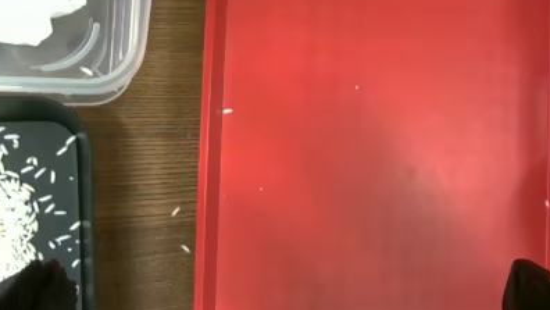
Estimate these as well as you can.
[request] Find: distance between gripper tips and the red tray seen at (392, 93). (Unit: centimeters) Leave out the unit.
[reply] 23.7
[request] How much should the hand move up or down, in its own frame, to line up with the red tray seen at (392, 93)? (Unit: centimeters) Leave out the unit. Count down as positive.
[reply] 4.7
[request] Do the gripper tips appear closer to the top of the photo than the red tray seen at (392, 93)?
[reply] no
